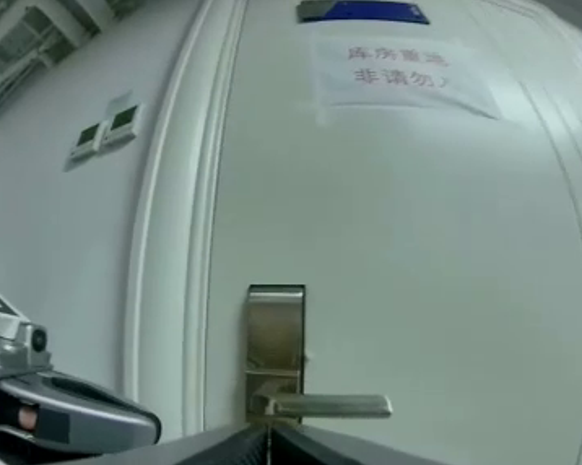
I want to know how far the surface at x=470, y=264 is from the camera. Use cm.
Depth: 27.6 centimeters.
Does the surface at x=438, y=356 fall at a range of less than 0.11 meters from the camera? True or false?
False.
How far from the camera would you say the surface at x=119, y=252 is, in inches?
I'd say 13.4 inches.
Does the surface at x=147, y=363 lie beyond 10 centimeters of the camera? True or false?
True.
